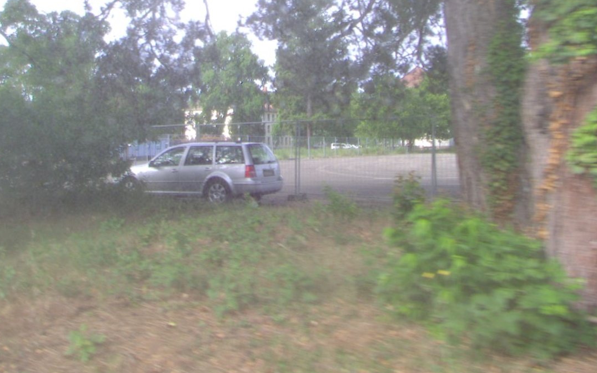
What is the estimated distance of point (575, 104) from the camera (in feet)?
10.5

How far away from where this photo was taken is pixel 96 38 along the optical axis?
8706mm

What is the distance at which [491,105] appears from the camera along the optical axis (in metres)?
5.39

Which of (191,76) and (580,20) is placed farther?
(191,76)

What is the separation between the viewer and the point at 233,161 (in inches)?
473

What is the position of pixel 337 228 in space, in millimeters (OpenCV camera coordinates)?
(544, 574, 8033)

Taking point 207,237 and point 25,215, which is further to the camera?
point 25,215

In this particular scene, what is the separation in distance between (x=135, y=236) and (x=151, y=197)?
166 inches

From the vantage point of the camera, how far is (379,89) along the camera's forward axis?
13271mm

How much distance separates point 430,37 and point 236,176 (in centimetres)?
532

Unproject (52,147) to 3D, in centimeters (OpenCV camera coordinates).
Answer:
(-486, -71, 1027)

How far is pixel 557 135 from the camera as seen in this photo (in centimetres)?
333

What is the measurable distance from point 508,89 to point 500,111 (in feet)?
0.72

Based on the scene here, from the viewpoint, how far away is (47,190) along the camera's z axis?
956 cm

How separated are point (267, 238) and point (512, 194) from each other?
2708 millimetres

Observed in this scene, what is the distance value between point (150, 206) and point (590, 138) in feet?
27.4

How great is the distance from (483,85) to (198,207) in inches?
263

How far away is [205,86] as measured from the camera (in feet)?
37.0

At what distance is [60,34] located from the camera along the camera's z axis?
844 cm

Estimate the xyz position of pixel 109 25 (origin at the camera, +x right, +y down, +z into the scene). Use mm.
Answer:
(-3085, -2520, 8482)

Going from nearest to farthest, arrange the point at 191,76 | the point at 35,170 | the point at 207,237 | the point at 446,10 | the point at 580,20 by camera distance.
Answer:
the point at 580,20 → the point at 446,10 → the point at 207,237 → the point at 35,170 → the point at 191,76

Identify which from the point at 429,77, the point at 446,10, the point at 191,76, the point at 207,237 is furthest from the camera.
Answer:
the point at 429,77

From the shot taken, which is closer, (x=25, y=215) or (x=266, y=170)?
(x=25, y=215)
